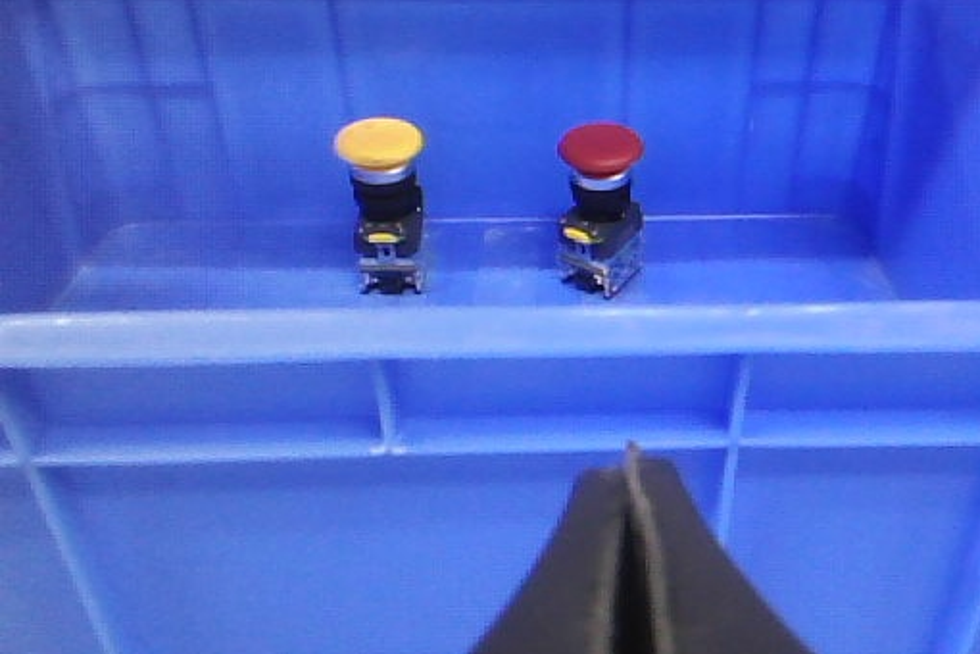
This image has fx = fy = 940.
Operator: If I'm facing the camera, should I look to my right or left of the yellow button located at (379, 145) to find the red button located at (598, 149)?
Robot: Left
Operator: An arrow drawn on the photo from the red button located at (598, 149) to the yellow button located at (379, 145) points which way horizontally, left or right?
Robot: Left
